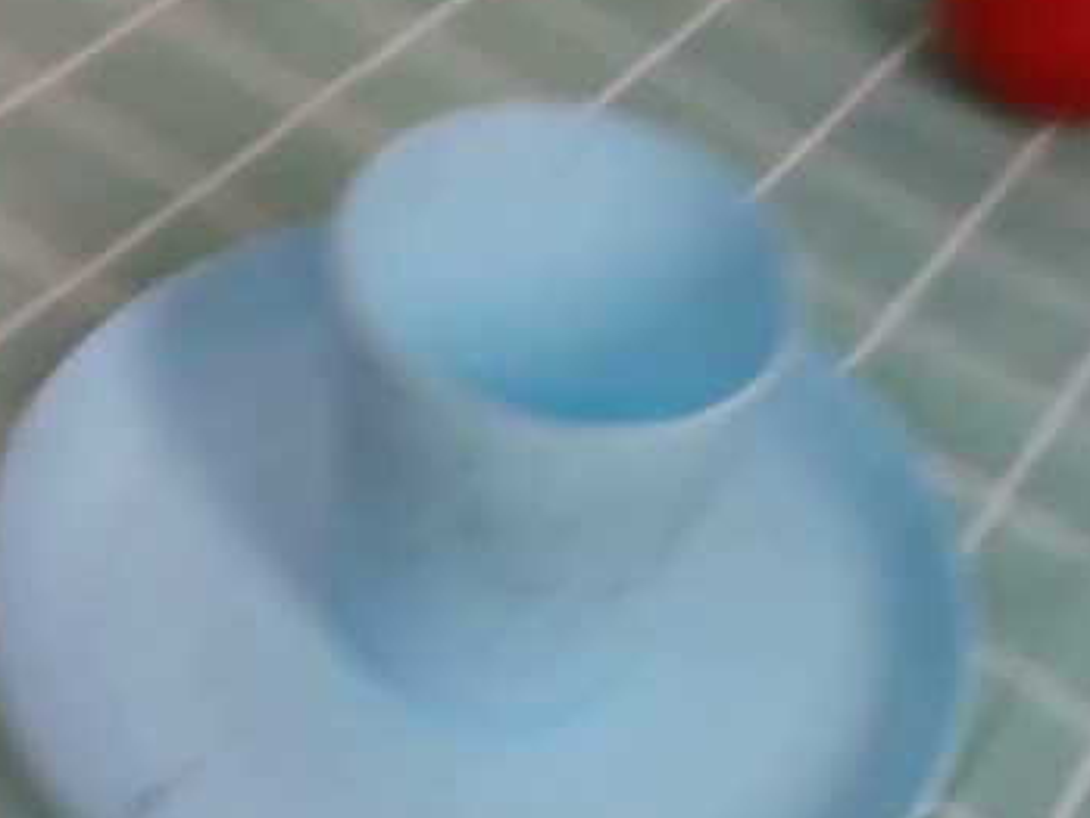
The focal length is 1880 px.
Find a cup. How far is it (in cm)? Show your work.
Pixel: (557, 285)
Edges: (558, 103), (569, 705)
Apparent size = √((569 - 558)² + (705 - 103)²) = 602 px
Actual size ≈ 11.3 cm
Depth = focal length × actual size / apparent size = 1880 × 11.3 / 602 = 35.3 cm
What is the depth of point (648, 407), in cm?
35.6
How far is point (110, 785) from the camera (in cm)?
33.5
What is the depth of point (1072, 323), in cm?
49.8
